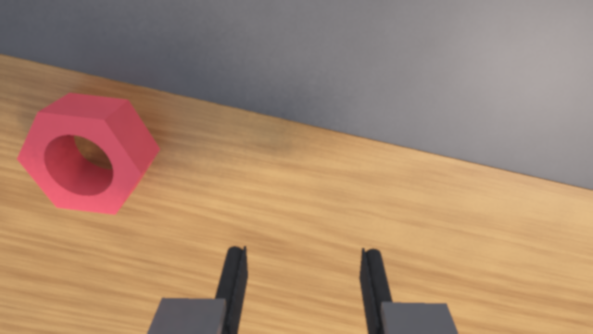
You point straight at the nut at (72, 168) after moving 90 mm left and 6 mm up.
Expressed in the hand's own frame, the displacement to the surface at (297, 60) is 3 mm left, 47 mm up and 52 mm forward.
Along the tool axis, the nut at (72, 168) sits beyond the tool tip by 45 mm.
Laterally, the surface at (17, 204) lies away from the gripper tips by 126 mm left.
Straight-line range from the fingertips to the surface at (243, 228): 65 mm.
Measured along the approach axis, the fingertips are short of the surface at (17, 204) by 56 mm.
